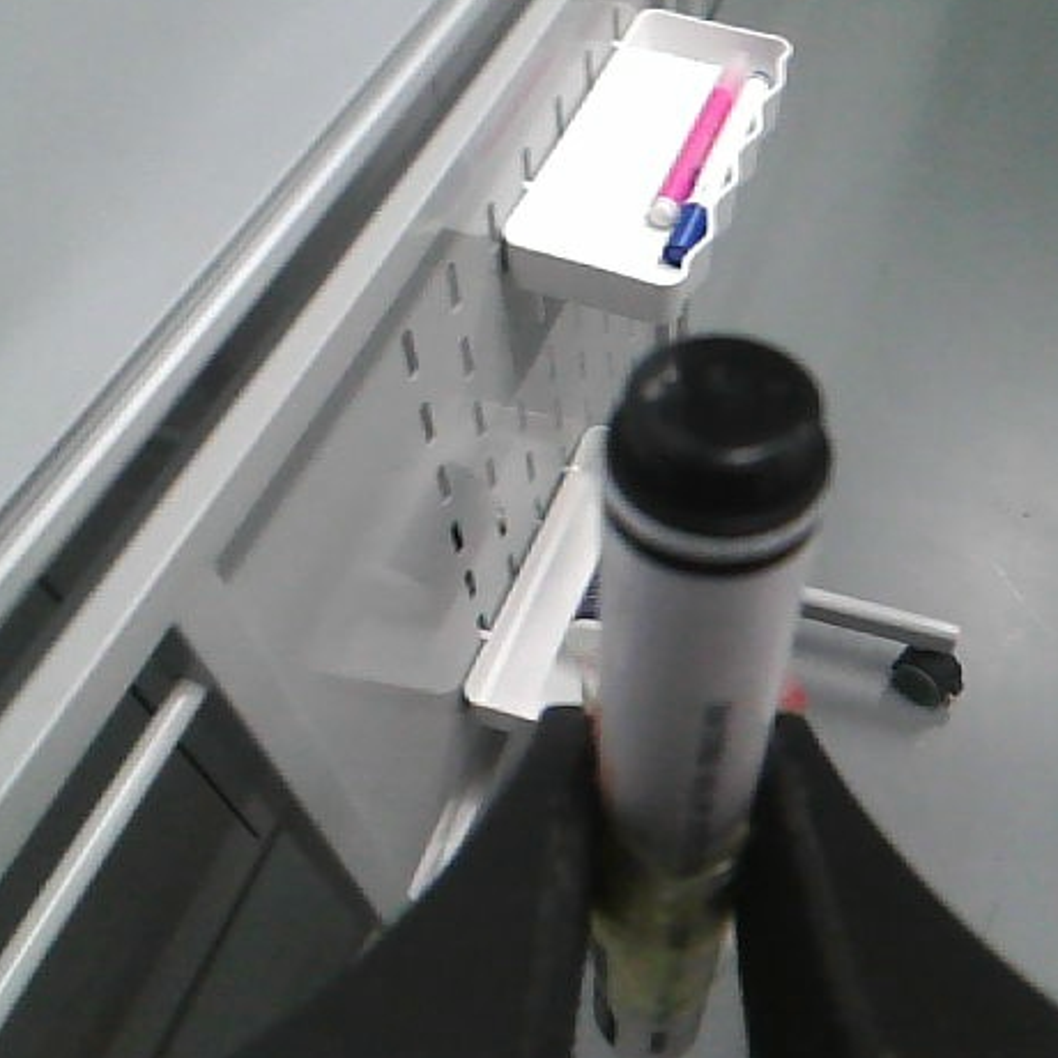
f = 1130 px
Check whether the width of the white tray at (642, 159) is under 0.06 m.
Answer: no
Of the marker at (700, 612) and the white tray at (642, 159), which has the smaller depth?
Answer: the marker
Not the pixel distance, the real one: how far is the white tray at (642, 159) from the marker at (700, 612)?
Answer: about 0.515 m
